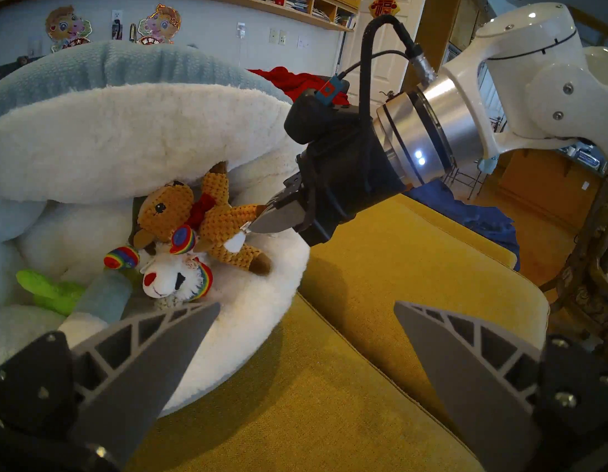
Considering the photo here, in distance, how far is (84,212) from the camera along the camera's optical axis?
0.338m

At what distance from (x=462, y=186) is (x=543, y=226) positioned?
3.771ft

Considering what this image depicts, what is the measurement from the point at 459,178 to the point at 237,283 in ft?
13.344

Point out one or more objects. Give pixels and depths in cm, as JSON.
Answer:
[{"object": "pale blue-and-white tube", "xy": [102, 297], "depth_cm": 23.8}]

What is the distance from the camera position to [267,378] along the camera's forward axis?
347 mm

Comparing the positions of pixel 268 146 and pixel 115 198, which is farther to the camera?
pixel 268 146

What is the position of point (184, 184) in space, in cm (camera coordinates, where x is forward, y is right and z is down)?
(29.8, -13.6, -5.9)

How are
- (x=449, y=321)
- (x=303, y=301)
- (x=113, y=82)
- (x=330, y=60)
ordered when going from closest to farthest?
(x=449, y=321)
(x=113, y=82)
(x=303, y=301)
(x=330, y=60)

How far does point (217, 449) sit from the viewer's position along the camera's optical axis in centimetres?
26.6

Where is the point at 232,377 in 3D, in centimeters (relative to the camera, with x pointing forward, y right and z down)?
(33.7, -9.3, 18.4)

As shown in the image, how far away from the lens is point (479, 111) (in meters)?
0.160

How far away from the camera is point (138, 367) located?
0.066 metres

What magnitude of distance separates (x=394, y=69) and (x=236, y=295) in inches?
106.60

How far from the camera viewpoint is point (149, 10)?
1.347 m

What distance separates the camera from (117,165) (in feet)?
0.737

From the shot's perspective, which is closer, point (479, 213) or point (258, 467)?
point (258, 467)

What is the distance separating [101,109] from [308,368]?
0.380 meters

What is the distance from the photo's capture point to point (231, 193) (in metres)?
0.424
